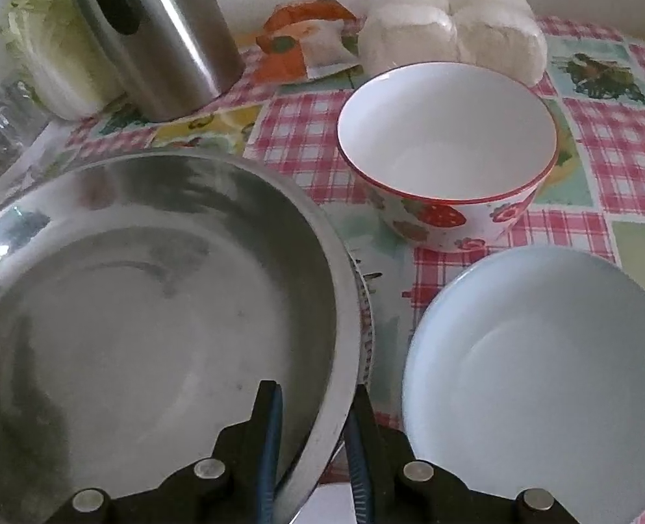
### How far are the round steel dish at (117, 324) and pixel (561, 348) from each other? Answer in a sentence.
The direct distance between the round steel dish at (117, 324) and pixel (561, 348) works out to 0.202 m.

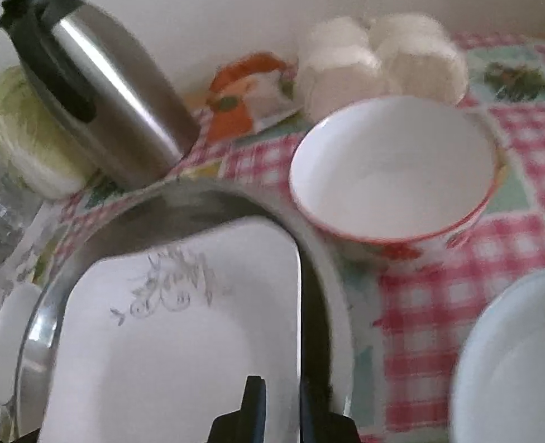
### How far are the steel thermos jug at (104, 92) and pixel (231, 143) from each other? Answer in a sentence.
The direct distance between the steel thermos jug at (104, 92) and pixel (231, 143) works out to 0.141 m.

